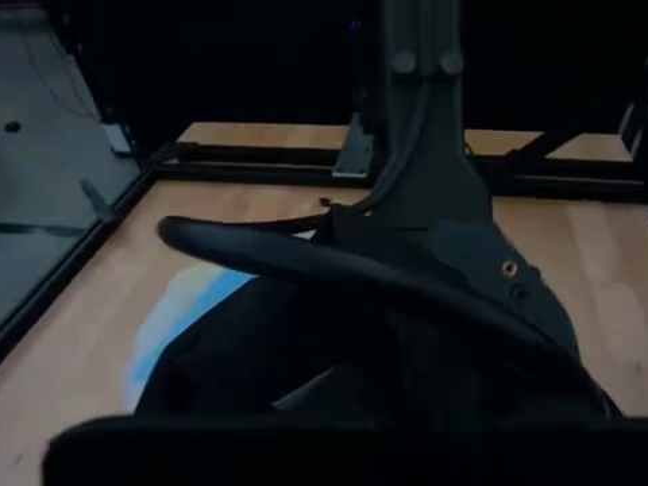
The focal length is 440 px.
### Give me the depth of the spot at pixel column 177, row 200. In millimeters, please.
The camera is separated from the spot at pixel column 177, row 200 by 681 millimeters.

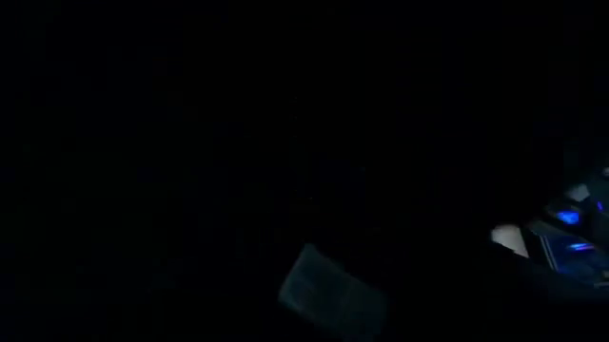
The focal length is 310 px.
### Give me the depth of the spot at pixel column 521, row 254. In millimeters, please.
The camera is separated from the spot at pixel column 521, row 254 by 398 millimeters.

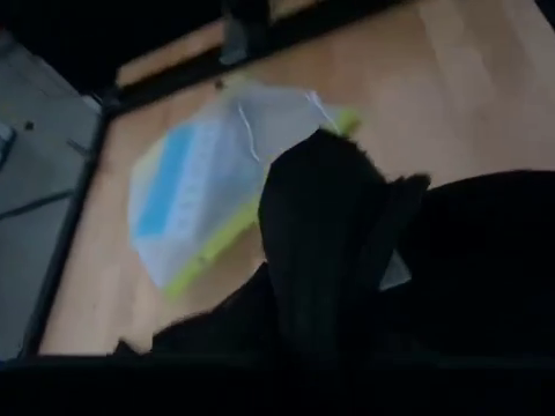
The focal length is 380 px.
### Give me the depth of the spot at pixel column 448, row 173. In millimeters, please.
The camera is separated from the spot at pixel column 448, row 173 by 419 millimeters.

